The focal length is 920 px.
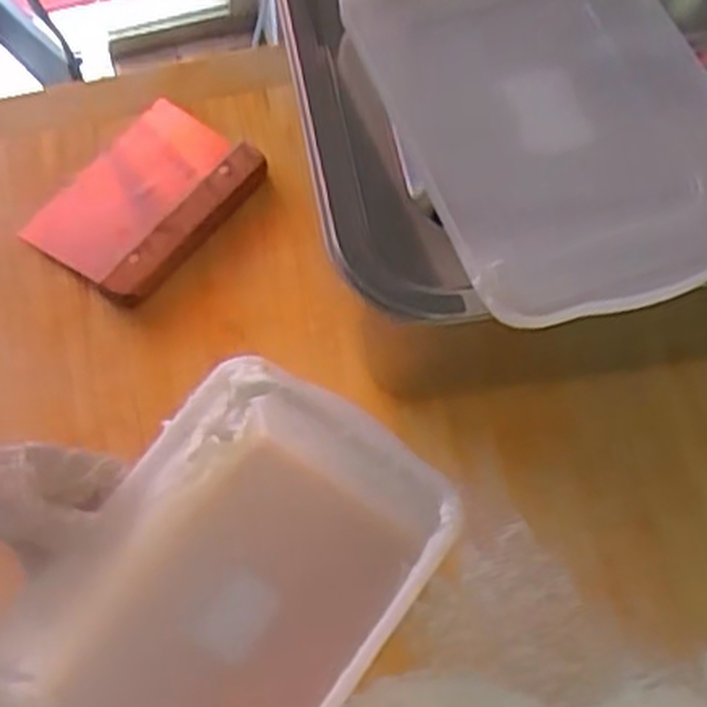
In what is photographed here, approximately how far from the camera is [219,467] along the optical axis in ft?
1.708

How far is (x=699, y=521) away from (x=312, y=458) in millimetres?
244

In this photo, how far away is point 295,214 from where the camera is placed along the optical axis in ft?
2.041

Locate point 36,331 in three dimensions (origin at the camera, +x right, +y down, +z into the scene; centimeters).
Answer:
(-20.2, -1.4, 58.6)

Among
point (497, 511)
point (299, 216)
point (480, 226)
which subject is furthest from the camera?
point (299, 216)

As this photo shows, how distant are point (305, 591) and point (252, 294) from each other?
0.651 ft

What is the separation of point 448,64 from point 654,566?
311 mm

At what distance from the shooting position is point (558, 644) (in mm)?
516

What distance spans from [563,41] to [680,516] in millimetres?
285

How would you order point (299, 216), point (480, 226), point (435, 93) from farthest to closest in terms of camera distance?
point (299, 216)
point (435, 93)
point (480, 226)

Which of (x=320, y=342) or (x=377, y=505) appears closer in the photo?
(x=377, y=505)

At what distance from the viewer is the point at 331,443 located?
49.5cm

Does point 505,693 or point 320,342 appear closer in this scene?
point 505,693

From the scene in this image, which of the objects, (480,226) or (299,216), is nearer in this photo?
(480,226)

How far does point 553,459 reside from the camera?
1.851ft

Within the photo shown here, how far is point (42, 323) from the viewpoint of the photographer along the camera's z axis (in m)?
0.587

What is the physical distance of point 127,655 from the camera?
1.680 ft

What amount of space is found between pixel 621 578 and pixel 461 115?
278 millimetres

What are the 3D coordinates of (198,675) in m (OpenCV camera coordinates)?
(-0.086, 0.179, 0.507)

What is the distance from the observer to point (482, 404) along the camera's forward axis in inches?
22.54

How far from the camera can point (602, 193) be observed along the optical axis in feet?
1.502

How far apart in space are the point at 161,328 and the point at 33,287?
0.086m

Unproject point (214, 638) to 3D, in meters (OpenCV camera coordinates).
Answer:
(-0.078, 0.160, 0.512)
